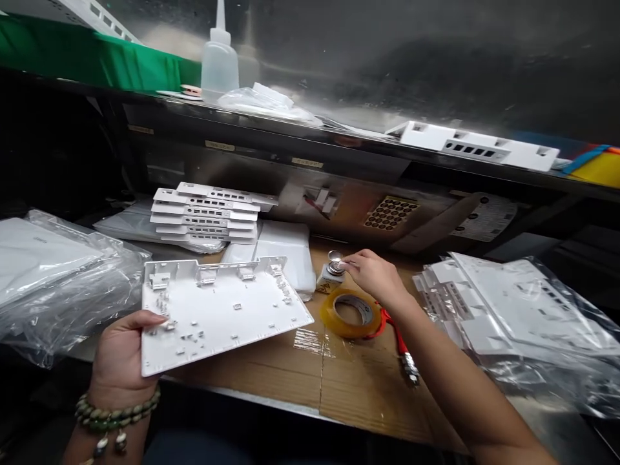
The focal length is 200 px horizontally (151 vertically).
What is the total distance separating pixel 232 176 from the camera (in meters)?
0.634

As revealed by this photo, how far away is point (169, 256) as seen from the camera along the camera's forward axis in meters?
0.473

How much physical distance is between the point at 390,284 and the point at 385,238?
36.5 cm

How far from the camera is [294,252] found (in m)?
0.517

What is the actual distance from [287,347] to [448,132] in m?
0.542

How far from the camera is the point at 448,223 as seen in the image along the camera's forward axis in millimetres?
617

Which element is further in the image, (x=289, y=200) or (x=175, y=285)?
(x=289, y=200)

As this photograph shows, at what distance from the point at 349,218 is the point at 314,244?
0.171 meters

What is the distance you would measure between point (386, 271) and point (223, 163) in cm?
63.6

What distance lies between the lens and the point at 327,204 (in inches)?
22.95

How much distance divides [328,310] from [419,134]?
431 mm

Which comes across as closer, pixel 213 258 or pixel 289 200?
pixel 213 258

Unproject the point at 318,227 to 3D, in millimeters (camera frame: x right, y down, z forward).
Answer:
(26, -21, 659)

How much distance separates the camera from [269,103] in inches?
13.35

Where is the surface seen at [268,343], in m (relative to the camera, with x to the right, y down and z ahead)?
(-0.076, 0.270, 0.360)

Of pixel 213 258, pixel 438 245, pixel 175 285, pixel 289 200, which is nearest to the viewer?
pixel 175 285

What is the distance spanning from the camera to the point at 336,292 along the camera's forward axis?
1.512 ft

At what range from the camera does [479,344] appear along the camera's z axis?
361mm

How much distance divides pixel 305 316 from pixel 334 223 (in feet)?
1.281

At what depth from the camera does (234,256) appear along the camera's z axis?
458mm

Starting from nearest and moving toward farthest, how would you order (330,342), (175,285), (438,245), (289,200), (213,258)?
(175,285) → (330,342) → (213,258) → (289,200) → (438,245)

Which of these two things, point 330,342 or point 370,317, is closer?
point 330,342

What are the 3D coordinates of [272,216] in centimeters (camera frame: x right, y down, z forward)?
(-12.0, -6.6, 62.9)
